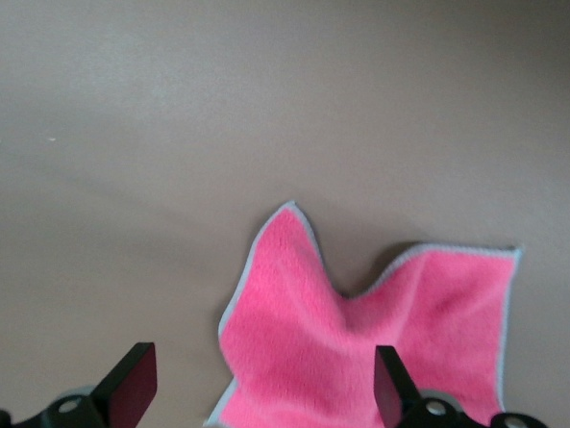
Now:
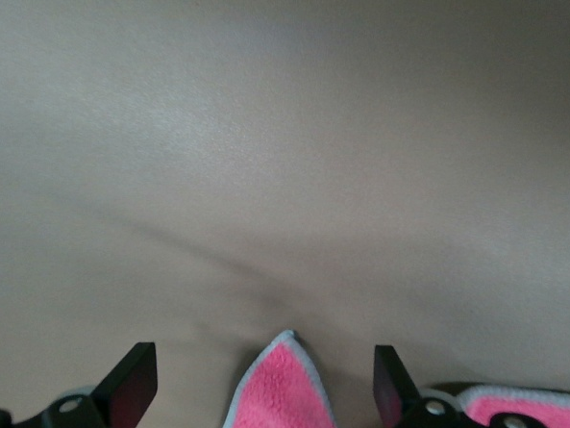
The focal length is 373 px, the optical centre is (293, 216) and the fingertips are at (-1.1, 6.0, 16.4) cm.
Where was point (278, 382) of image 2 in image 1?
[283, 232]
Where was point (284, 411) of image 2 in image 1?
[288, 251]
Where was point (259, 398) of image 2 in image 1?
[269, 246]
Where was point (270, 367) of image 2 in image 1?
[278, 223]
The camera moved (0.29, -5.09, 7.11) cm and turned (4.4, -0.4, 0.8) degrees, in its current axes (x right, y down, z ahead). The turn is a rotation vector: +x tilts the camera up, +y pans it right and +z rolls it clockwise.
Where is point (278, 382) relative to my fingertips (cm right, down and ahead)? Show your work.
Match in image 1: (283, 232)
Lens distortion: small
Corrected for the turn = (283, 232) rotated by (-4.4, 0.4, -0.8) degrees = (286, 261)
Shift in y = 261 - 382 = -121 px
Pixels from centre = 261 - 216 = 45 px
Depth = (focal length * move down - pixels from centre * move ahead) / shift = (373 * (-5.09) - 45 * 7.11) / (-121) = (-1898.57 - 319.95) / (-121) = -2218.52 / (-121) = 18.3 cm
Right of the camera = (x - centre x) * depth / focal length = (278 - 293) * 18.3 / 373 = -0.7 cm
Down from the camera = (y - centre y) * depth / focal length = (382 - 216) * 18.3 / 373 = 8.1 cm
Offset = (right, down, depth) - fingertips = (-0.7, 8.1, 18.3) - (-1.1, 6.0, 16.4) = (0.4, 2.1, 1.9) cm
Between the fingers? no
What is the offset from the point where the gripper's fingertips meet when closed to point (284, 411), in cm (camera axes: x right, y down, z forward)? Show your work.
Match in image 1: (288, 251)
Lens distortion: small
Corrected for the turn = (288, 251) rotated by (-4.4, 0.4, -0.8) degrees = (291, 280)
Shift in y = 280 - 411 = -131 px
Pixels from centre = 280 - 216 = 64 px
Depth = (focal length * move down - pixels from centre * move ahead) / shift = (373 * (-5.09) - 64 * 7.11) / (-131) = (-1898.57 - 455.04) / (-131) = -2353.61 / (-131) = 18.0 cm
Right of the camera = (x - centre x) * depth / focal length = (284 - 293) * 18.0 / 373 = -0.4 cm
Down from the camera = (y - centre y) * depth / focal length = (411 - 216) * 18.0 / 373 = 9.4 cm
Offset = (right, down, depth) - fingertips = (-0.4, 9.4, 18.0) - (-1.1, 6.0, 16.4) = (0.7, 3.4, 1.6) cm
Between the fingers? no
